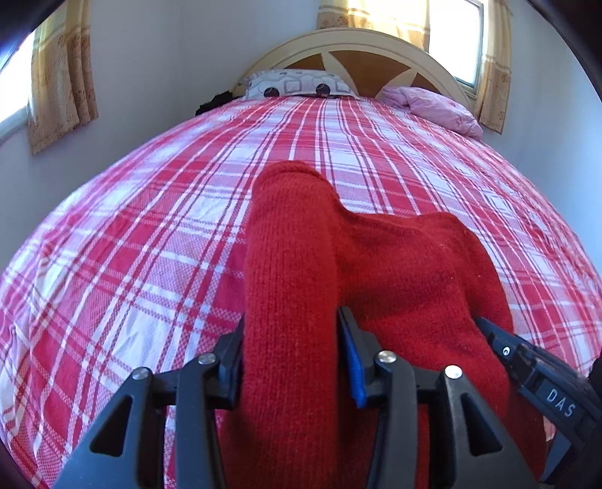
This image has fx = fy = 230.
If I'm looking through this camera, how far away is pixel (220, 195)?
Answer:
The camera is separated from pixel (220, 195) by 22.6 cm.
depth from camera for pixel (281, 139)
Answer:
The camera is separated from pixel (281, 139) by 34.6 cm.
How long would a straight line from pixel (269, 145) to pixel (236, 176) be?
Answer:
Going straight from pixel (269, 145) to pixel (236, 176) covers 10.4 cm.
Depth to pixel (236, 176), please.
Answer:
Seen from the camera, pixel (236, 176) lies at a depth of 25.5 cm.
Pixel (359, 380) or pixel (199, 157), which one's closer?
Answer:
Checking pixel (199, 157) against pixel (359, 380), the one with less depth is pixel (359, 380).
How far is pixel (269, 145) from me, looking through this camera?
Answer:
The distance between the camera and pixel (269, 145) comes out to 32.1 cm.
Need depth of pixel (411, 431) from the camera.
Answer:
Seen from the camera, pixel (411, 431) lies at a depth of 4.4 cm.
